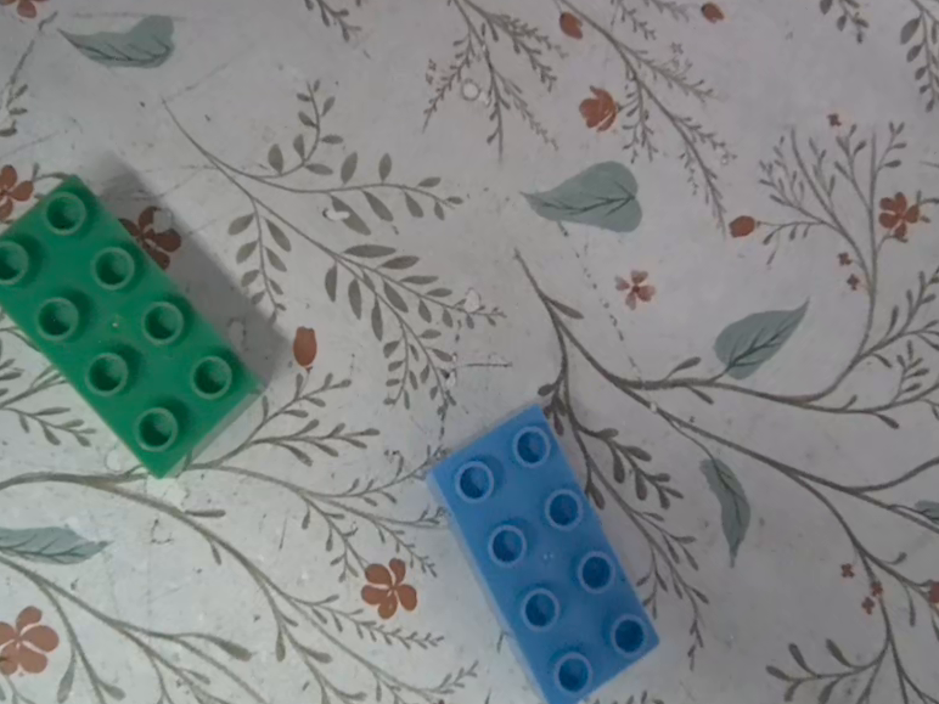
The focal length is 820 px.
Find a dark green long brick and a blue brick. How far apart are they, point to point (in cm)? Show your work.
Dark green long brick: at (112, 324), depth ~ 19.0 cm
Blue brick: at (541, 556), depth ~ 20.0 cm
Difference across the image ~ 11.4 cm
Depth difference = 20.0 - 19.0 = 1.0 cm
Straight-line distance = sqrt(difference across the image**2 + depth difference**2) = sqrt(11.4**2 + 1.0**2) = 11.4 cm
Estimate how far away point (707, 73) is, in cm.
24.4
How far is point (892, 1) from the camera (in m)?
0.257
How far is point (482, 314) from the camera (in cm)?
22.5
